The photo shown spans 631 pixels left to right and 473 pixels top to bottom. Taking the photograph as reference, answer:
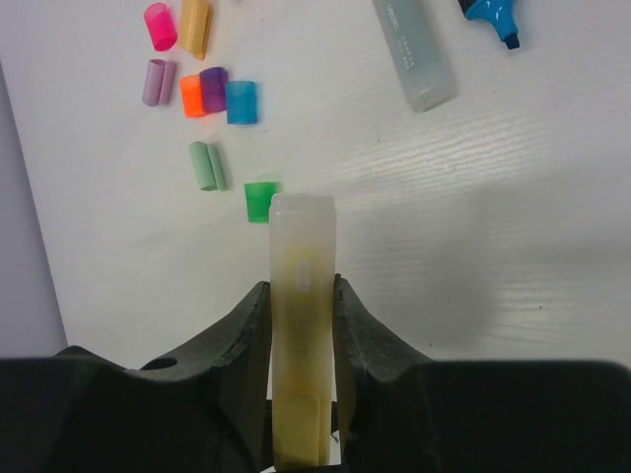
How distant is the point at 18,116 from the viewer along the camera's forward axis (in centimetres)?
61.7

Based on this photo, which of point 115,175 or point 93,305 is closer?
point 115,175

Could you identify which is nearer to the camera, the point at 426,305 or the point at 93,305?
the point at 426,305

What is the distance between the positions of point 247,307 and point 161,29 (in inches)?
12.64

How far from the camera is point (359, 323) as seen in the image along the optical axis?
0.322 feet

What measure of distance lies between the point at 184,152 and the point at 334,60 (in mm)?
178

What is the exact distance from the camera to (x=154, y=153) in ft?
1.280

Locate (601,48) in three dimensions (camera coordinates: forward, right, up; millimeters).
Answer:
(164, 121, 81)

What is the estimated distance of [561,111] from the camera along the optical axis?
0.176 metres

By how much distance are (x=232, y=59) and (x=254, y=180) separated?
0.095 m

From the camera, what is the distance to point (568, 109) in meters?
0.174

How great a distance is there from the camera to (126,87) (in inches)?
15.82

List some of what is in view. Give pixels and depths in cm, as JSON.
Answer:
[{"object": "blue-tipped pen", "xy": [490, 20], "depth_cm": 17.8}, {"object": "yellow pen", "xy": [303, 256], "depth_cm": 13.4}]

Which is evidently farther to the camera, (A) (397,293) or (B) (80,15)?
(B) (80,15)

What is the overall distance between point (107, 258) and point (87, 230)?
0.061m

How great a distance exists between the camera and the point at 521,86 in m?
0.185

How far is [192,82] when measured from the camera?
1.040 feet

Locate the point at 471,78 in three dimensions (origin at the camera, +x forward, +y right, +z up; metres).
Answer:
(0.197, 0.079, 0.082)
